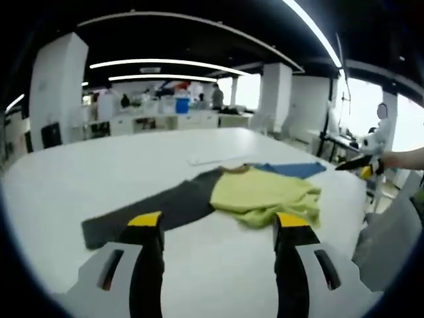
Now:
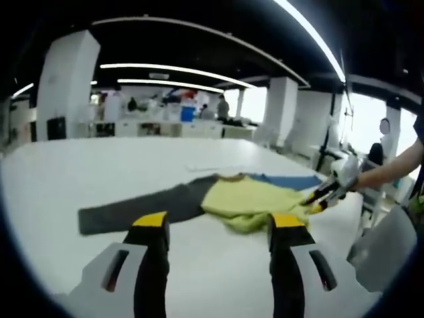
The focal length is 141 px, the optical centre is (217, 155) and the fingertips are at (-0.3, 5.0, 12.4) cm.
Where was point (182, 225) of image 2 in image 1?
[193, 225]
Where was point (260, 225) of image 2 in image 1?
[272, 218]
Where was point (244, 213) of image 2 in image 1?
[256, 207]
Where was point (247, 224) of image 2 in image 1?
[261, 219]
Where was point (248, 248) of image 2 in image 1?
[260, 243]
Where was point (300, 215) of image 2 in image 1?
[310, 204]
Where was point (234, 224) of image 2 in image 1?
[247, 219]
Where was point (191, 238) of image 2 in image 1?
[199, 236]
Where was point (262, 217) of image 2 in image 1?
[275, 210]
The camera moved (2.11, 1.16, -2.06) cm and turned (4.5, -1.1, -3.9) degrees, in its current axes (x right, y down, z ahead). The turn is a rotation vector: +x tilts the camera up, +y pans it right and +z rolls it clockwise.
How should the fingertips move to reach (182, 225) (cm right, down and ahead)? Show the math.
Same point in image 1: (193, 225)
Lens distortion: noticeable, but triangulation still works here
Corrected for the turn = (193, 225) rotated by (-4.5, 1.1, 3.9) degrees = (190, 237)
Disparity in y = 237 - 225 = 12 px
Pixels from centre = 237 - 155 = 82 px
Depth = (focal length · move down - pixels from centre · move ahead) / disparity = (141 · 1.16 - 82 · (-2.06)) / 12 = (163.56 - (-168.92)) / 12 = 332.48 / 12 = 27.7 cm
Right of the camera ≈ -7.8 cm
Down from the camera ≈ 15.5 cm
From the fingertips = (right, down, depth) - fingertips = (-7.8, 15.5, 27.7) - (-0.3, 5.0, 12.4) = (-7.5, 10.5, 15.3) cm
If I closed now, would that point be between the fingertips? no
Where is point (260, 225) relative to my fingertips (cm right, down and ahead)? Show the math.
Same point in image 1: (272, 218)
Lens distortion: too large to triangulate
Estimated depth ≈ 28.1 cm
Right of the camera ≈ 9.7 cm
Down from the camera ≈ 15.8 cm
From the fingertips = (right, down, depth) - fingertips = (9.7, 15.8, 28.1) - (-0.3, 5.0, 12.4) = (10.0, 10.8, 15.7) cm
If I closed now, would that point be between the fingertips? no
